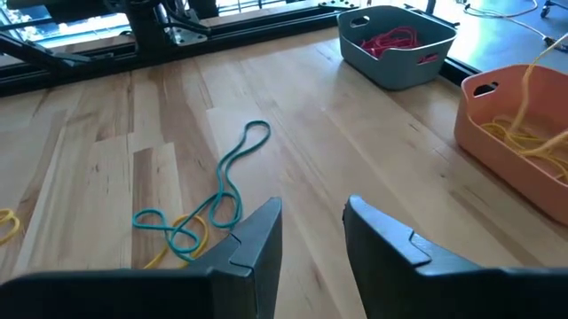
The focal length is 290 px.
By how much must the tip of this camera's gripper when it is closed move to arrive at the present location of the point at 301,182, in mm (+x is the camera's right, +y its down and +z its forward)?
(0, 3, 162)

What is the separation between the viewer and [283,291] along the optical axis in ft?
0.653

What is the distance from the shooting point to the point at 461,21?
2715 mm

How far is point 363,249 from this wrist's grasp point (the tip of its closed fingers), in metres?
0.030

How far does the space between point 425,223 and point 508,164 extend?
0.089m

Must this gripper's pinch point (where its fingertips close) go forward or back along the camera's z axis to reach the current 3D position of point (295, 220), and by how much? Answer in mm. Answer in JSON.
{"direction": "forward", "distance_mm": 131}

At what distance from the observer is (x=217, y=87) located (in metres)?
0.409

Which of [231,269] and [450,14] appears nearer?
[231,269]

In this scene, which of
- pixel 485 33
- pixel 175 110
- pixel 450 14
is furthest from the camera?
pixel 450 14

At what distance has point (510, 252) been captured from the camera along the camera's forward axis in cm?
20.9

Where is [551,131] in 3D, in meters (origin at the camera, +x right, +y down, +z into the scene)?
(0.260, -0.028, 0.283)

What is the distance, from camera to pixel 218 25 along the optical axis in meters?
0.537

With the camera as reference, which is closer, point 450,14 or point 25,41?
point 25,41

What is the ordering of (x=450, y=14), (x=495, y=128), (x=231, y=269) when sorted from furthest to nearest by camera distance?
(x=450, y=14) → (x=495, y=128) → (x=231, y=269)

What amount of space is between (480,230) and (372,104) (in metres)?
0.189

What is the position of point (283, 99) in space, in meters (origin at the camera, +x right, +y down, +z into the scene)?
(-0.008, -0.078, 0.376)

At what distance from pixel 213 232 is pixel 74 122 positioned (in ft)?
0.896

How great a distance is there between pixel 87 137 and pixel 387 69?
37.1 cm

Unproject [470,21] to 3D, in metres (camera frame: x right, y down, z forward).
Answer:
(1.718, -1.311, 2.706)

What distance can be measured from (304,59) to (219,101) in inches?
6.32

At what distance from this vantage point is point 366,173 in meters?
0.274

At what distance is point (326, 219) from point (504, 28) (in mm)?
3221

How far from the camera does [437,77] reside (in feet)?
1.281

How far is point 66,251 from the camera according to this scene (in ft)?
0.757

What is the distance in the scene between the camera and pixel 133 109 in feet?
1.249

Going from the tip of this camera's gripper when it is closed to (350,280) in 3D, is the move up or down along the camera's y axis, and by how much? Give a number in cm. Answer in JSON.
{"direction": "down", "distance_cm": 6.6}

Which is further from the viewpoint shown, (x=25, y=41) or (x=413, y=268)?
(x=25, y=41)
